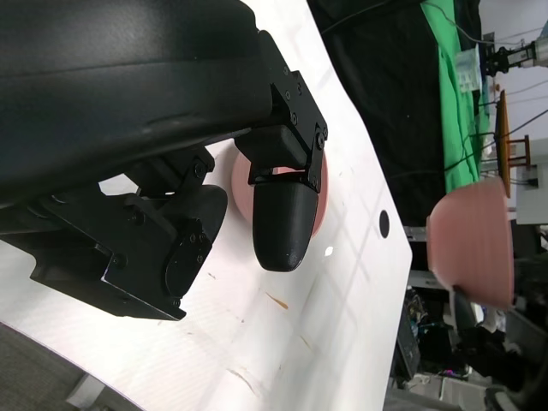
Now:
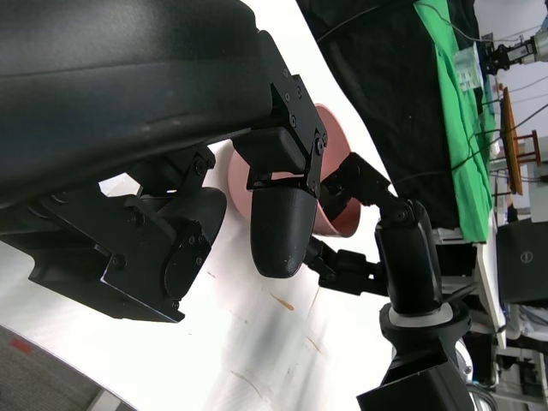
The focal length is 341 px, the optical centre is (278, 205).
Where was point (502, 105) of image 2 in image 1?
[498, 108]
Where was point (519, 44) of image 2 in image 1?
[519, 48]
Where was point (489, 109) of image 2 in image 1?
[485, 110]
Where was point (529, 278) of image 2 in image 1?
hidden
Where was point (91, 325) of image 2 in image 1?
[96, 327]
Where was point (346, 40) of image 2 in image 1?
[350, 34]
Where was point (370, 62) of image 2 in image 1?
[372, 58]
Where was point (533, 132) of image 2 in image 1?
[526, 137]
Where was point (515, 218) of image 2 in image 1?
hidden
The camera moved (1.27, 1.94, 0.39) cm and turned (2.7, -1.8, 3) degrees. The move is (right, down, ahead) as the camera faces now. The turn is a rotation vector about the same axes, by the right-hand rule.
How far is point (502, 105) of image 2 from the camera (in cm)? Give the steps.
In image 1: (498, 108)
Lens distortion: small
With the camera's turn undone = (498, 108) rotated by (-2.7, 1.8, -3) degrees = (505, 112)
Disparity in y = 112 - 105 = 7 px, too small to triangulate
Estimated depth ~ 113.2 cm
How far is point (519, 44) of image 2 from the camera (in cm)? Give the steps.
In image 1: (519, 48)
Lens distortion: small
With the camera's turn undone = (519, 48) rotated by (-2.7, 1.8, -3) degrees = (522, 51)
Disparity in y = 51 - 44 = 7 px, too small to triangulate
Estimated depth ~ 103.8 cm
